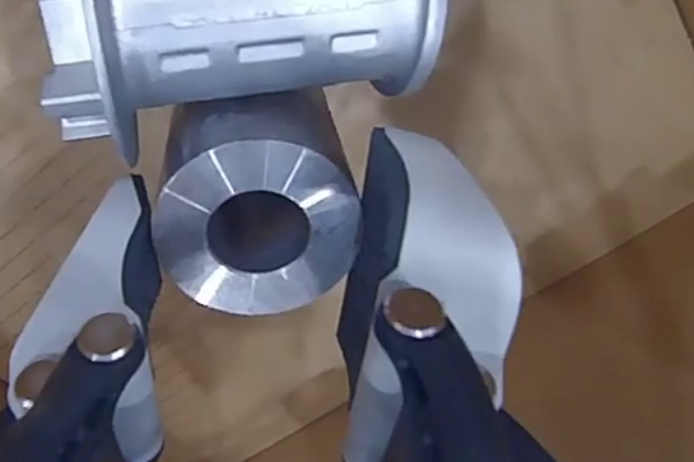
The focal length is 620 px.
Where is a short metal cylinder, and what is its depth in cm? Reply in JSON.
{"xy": [257, 210], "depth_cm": 10.7}
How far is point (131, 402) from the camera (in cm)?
8.3
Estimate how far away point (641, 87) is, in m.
0.170
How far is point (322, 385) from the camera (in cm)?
21.3
